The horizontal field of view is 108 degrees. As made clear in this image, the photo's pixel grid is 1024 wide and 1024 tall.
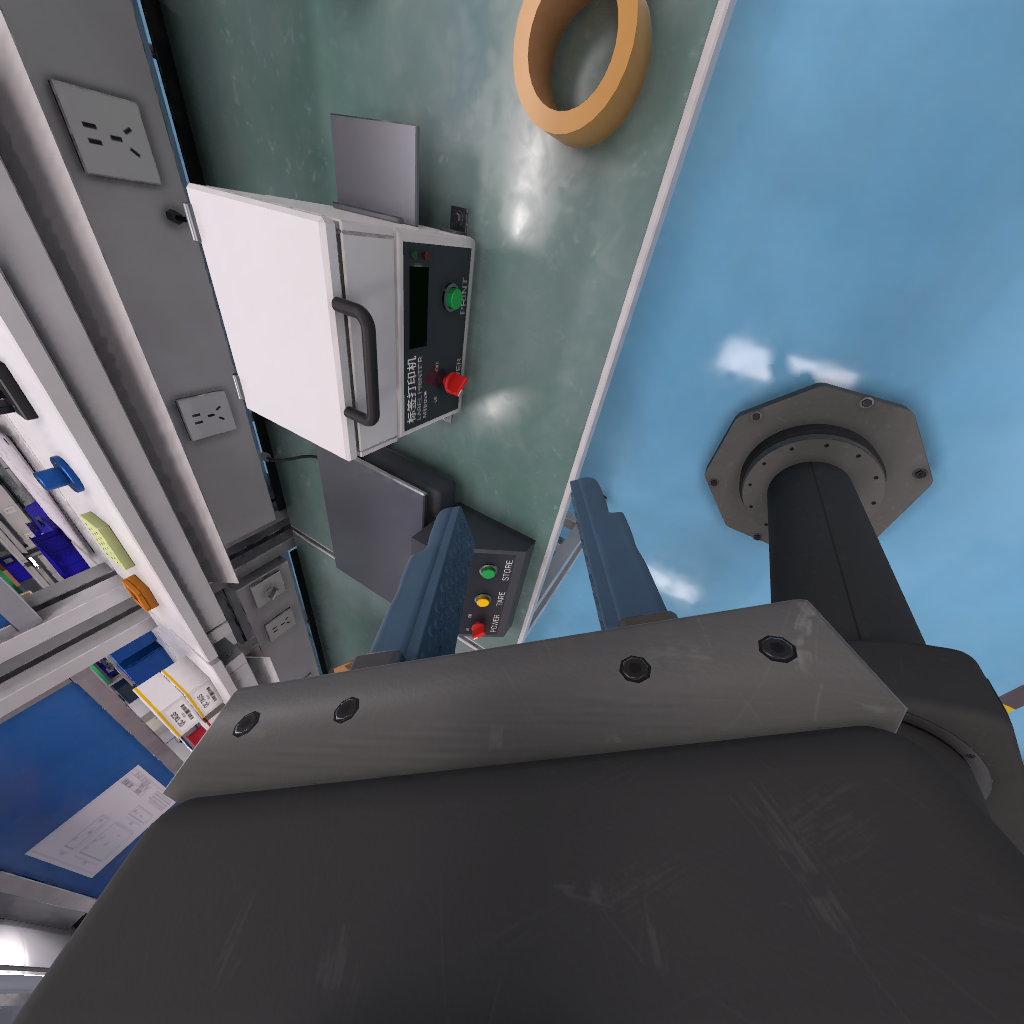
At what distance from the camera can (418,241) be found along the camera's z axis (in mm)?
371

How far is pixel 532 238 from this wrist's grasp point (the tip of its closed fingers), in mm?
403

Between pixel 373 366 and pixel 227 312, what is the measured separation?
20.5cm

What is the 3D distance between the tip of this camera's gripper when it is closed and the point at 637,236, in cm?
36.8

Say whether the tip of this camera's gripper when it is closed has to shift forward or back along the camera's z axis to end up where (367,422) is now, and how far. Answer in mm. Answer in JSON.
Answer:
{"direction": "forward", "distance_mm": 215}

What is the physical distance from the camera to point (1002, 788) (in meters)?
0.347

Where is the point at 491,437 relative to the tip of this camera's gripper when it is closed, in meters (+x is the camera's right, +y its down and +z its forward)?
(-0.035, -0.115, 0.418)

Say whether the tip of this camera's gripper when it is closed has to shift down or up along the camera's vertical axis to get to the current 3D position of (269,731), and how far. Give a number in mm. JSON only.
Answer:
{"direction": "down", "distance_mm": 39}

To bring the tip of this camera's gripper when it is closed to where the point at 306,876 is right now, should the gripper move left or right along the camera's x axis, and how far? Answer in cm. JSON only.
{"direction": "left", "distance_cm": 2.9}

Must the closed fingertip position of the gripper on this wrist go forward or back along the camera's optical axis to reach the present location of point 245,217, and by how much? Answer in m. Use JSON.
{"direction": "forward", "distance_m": 0.167}

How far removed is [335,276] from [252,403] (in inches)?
9.13

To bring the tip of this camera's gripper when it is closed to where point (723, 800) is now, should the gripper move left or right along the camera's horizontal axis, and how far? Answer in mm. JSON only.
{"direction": "right", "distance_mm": 20}

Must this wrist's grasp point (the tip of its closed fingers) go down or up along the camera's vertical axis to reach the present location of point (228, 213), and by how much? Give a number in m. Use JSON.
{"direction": "up", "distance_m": 0.265}

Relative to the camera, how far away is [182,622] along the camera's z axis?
673 millimetres

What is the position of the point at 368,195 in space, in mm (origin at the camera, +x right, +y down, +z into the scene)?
(-161, -356, 417)

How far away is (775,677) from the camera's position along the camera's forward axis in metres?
0.052

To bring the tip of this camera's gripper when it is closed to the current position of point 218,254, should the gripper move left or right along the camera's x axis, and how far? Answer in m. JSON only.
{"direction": "left", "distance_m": 0.288}

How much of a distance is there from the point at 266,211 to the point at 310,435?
0.203m

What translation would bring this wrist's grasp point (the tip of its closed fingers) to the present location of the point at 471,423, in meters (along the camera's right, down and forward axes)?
(-0.066, -0.139, 0.425)

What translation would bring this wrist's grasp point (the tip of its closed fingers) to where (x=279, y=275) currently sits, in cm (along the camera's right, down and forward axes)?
(-21.2, -21.3, 17.9)
